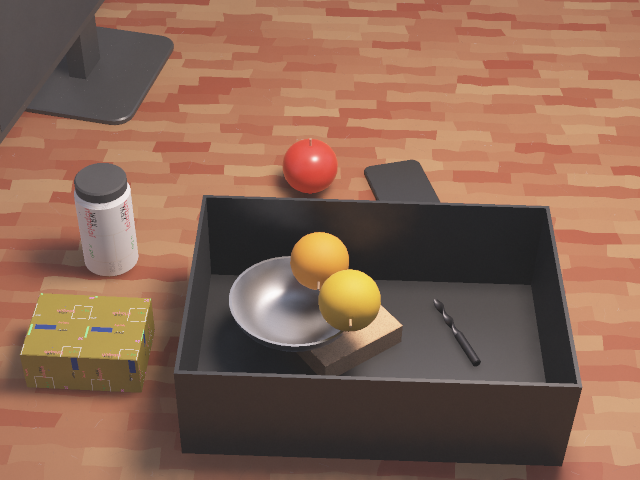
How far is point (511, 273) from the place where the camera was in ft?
4.345

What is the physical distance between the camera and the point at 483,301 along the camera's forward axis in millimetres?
1314

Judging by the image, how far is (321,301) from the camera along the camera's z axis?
3.820 ft

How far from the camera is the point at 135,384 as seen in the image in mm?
1199

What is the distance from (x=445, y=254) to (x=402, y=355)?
13.4cm

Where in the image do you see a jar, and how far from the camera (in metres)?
(105, 219), 1.273 metres

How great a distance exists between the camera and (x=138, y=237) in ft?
4.559

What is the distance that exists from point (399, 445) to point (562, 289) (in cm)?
22.8

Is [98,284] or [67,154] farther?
[67,154]

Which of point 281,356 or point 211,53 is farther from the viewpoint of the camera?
point 211,53

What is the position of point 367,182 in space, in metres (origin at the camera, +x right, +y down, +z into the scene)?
(0.061, -0.074, 1.475)

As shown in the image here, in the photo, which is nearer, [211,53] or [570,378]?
[570,378]

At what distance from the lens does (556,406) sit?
1.086 metres

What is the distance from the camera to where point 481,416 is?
1100 mm

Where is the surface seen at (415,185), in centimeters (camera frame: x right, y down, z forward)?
(12.1, -6.9, 145.9)

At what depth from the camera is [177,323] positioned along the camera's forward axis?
4.214 feet

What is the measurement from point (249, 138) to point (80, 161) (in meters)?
0.224

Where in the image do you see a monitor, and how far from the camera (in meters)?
[87,72], 1.620 meters

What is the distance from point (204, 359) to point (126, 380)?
91 millimetres
